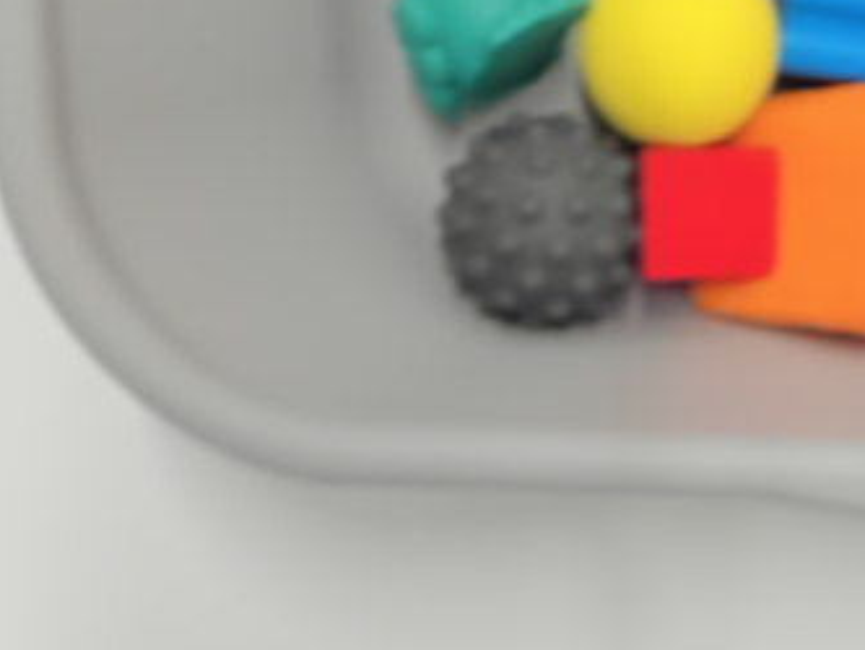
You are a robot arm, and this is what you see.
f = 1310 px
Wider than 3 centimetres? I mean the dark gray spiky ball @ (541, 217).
Yes
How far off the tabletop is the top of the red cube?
5.4 centimetres
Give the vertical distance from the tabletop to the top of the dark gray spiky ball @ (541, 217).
6.9 centimetres
